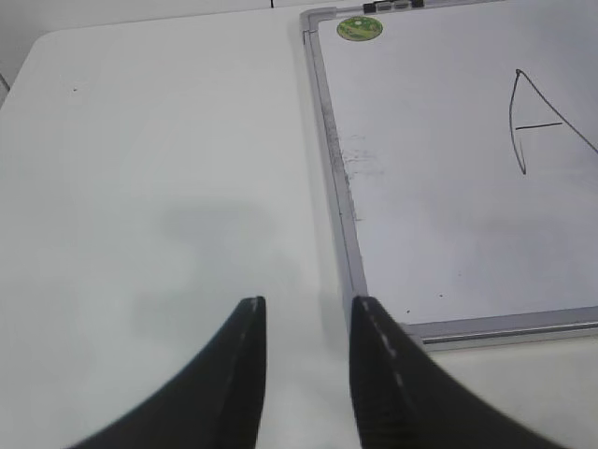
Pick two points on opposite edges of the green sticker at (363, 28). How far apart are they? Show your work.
Real size ≈ 5.3 cm
Endpoints: (337, 28), (382, 28)
Size in pixels = 382 - 337 = 45 px
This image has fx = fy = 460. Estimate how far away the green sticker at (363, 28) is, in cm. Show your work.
Distance from the camera = focal length * real size / size in pixels = 460 * 5.3 / 45 = 54.2 cm
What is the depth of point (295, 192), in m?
0.41
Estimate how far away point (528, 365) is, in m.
0.30
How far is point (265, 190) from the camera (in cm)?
41.3
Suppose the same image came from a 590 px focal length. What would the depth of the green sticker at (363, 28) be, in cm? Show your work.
Distance from the camera = focal length * real size / size in pixels = 590 * 5.3 / 45 = 69.5 cm
